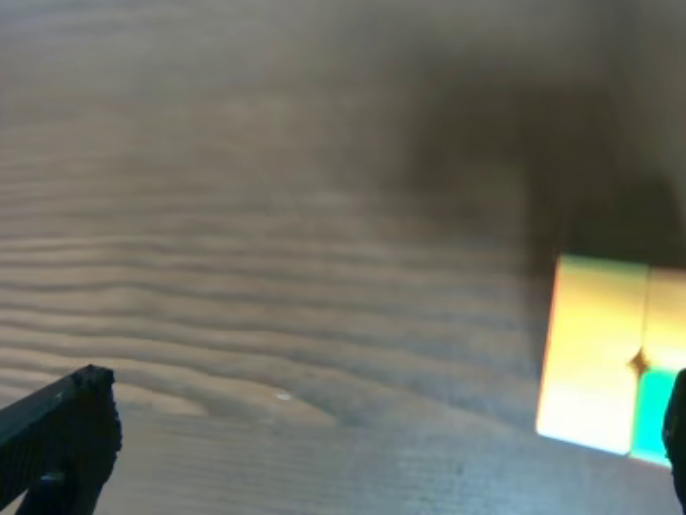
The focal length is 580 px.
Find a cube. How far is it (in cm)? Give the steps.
Position in the image: (647, 321)
Edges: (631, 455), (657, 270)
Span in the image = √((657 - 631)² + (455 - 270)²) = 187 px
Physical span ≈ 5.0 cm
Distance from the camera = focal length · physical span / span in the image = 580 · 5.0 / 187 = 15.5 cm
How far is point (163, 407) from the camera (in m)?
0.252
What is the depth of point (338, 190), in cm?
24.7
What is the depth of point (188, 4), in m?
0.293
